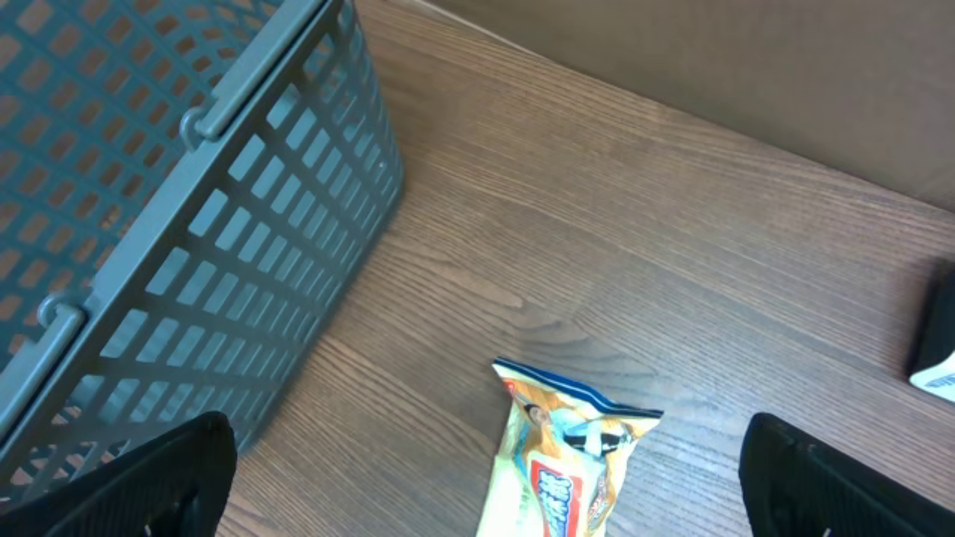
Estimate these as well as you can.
What planar nudge makes the fingers point straight at the basket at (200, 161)? Answer in cm.
12.7 cm to the left, 1.9 cm up
The packet sideways from the fingers: how far? Answer in cm.
6.9 cm to the right
What advance is still needed to bring the fingertips level with the packet? Answer in cm.
19.4 cm
